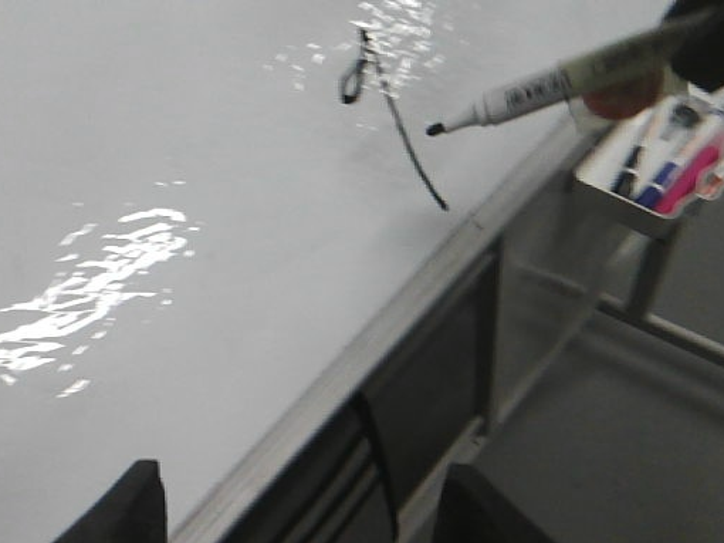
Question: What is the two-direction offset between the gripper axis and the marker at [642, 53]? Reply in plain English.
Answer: Aligning the claw with the marker at [642, 53] in the gripper's frame takes 0.126 meters to the right and 0.070 meters up.

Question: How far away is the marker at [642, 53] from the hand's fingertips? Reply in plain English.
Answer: Measured at the fingertips, my distance to the marker at [642, 53] is 0.224 meters.

